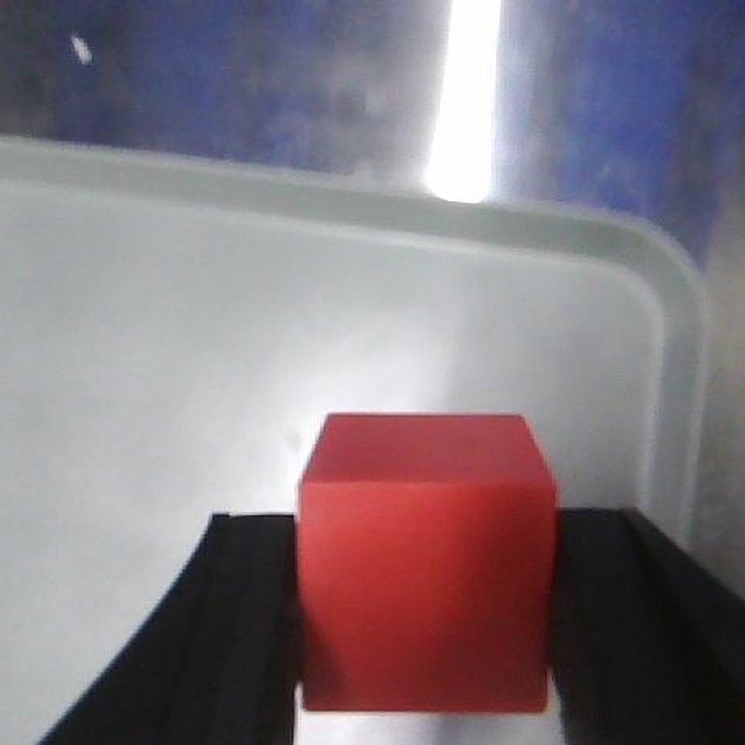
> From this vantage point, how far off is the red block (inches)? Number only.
4.0
